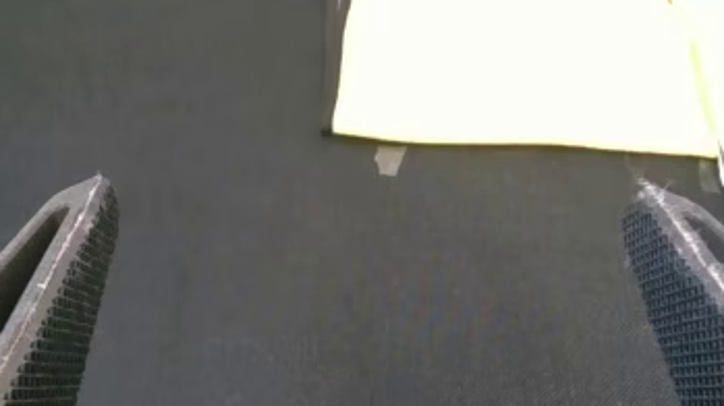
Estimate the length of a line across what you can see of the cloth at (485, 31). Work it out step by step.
Real size ≈ 25.8 cm
Edge pixels: (343, 24), (685, 41)
Size in the image = √((685 - 343)² + (41 - 24)²) = 342 px
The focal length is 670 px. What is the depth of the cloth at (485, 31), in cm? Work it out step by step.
Depth = focal length · real size / size in the image = 670 · 25.8 / 342 = 50.5 cm
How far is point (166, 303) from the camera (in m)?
0.36
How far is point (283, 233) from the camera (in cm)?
39.2
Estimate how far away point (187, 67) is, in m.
0.49
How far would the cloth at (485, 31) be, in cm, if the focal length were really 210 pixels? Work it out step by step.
Depth = focal length · real size / size in the image = 210 · 25.8 / 342 = 15.8 cm
